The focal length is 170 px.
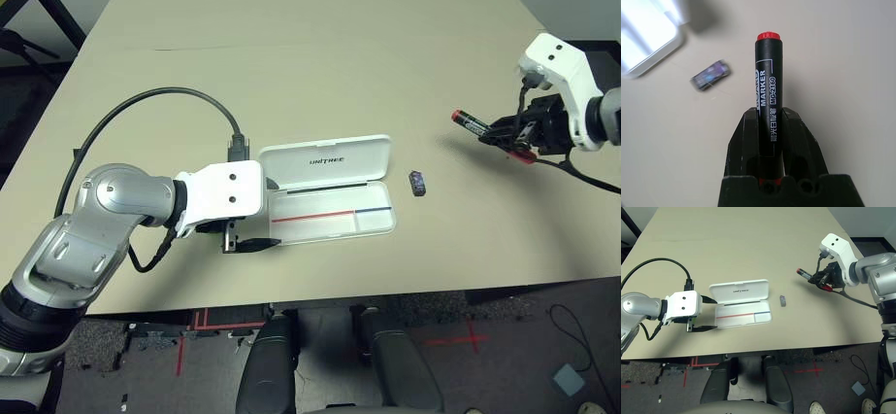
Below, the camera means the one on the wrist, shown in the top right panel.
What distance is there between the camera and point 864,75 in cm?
22.3

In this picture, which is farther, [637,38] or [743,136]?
[637,38]

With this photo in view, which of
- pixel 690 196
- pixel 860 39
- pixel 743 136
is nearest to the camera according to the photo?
pixel 743 136

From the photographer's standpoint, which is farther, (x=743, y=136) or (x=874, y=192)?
(x=874, y=192)

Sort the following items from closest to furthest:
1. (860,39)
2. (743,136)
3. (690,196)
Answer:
(743,136), (690,196), (860,39)

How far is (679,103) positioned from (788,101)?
0.13 meters

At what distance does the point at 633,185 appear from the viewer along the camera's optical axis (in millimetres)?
190

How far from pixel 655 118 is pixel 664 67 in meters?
0.06

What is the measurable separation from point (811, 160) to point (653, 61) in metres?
0.21

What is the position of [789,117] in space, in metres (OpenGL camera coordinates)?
(0.020, -0.009, -0.103)

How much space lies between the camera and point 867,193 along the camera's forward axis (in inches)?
8.30

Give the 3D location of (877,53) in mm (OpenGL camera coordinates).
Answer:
(164, 67, -226)

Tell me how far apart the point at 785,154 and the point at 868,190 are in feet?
0.61

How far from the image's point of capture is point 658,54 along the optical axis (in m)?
0.20

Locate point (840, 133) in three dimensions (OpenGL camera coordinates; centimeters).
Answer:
(10.7, -3.9, -21.5)

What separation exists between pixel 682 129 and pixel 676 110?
2.4 cm

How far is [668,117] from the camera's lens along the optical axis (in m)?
0.20

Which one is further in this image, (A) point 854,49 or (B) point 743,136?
(A) point 854,49

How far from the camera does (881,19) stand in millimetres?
230

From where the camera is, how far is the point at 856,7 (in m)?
0.23

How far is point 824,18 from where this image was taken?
22.3cm

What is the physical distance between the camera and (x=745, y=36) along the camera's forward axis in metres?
0.22

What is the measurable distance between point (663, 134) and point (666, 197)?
72mm
